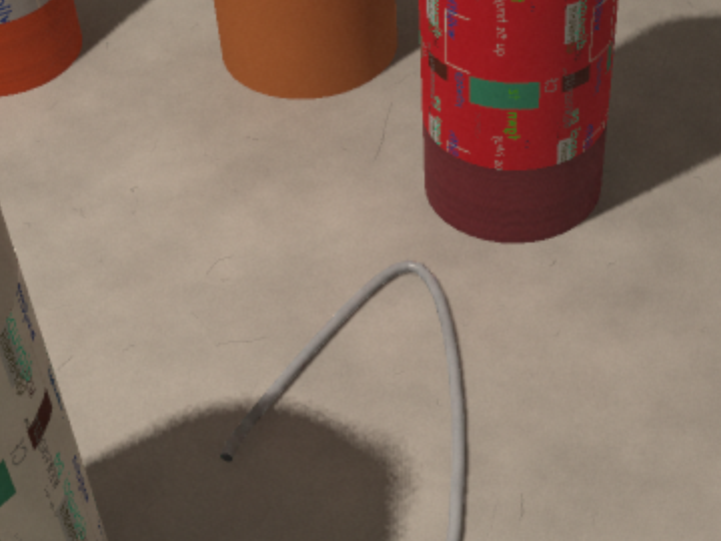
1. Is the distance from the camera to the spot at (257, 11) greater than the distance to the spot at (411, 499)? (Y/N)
Y
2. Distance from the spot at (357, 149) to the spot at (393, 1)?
8.0 centimeters
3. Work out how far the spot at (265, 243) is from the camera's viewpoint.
58.7 centimeters
